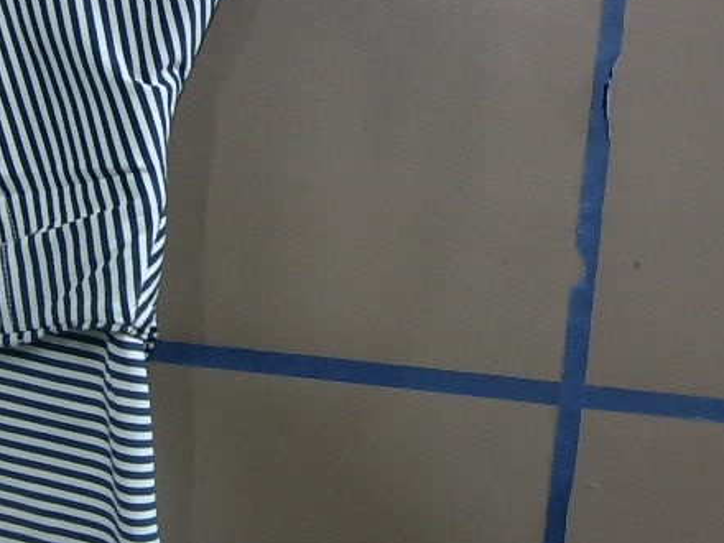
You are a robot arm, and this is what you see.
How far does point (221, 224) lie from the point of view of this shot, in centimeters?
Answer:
32.1
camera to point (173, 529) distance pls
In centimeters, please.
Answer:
32.7
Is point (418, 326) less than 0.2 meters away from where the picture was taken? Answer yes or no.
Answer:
No.
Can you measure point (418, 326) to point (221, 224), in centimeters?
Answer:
9.4
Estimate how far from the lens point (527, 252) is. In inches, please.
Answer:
12.8
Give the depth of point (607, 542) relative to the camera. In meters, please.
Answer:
0.334
